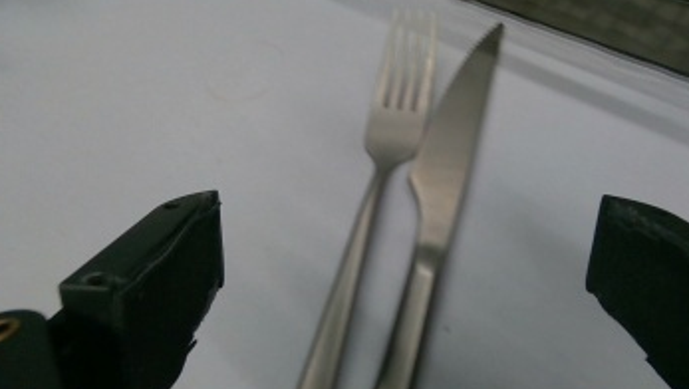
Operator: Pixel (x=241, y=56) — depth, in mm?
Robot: 210 millimetres.
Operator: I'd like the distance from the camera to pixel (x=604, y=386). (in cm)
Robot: 12.0 centimetres.
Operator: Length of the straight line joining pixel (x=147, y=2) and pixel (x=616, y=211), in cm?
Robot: 25.6 centimetres.
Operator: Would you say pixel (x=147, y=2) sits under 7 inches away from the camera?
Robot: No.
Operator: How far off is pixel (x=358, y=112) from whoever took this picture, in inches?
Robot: 7.1 inches.
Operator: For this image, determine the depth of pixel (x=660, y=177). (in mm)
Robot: 145 millimetres.
